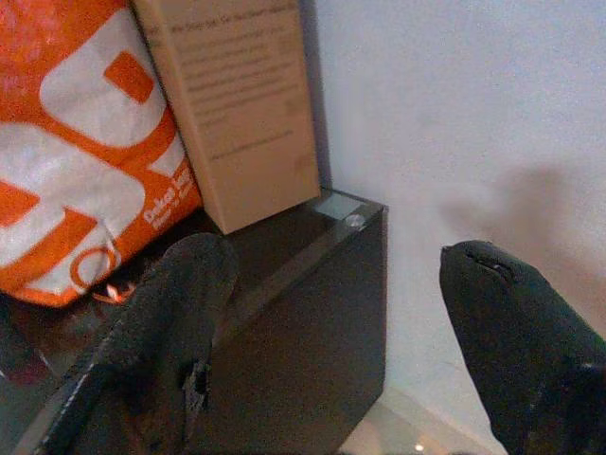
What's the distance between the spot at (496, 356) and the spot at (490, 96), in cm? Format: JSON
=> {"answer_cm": 42.4}
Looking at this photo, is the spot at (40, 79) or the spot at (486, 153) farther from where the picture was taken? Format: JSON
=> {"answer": "spot at (486, 153)"}
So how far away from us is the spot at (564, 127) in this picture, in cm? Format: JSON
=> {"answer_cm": 39.3}
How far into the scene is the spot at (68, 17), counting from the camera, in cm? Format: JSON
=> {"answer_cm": 39.1}
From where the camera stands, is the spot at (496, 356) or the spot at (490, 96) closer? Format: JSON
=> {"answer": "spot at (496, 356)"}
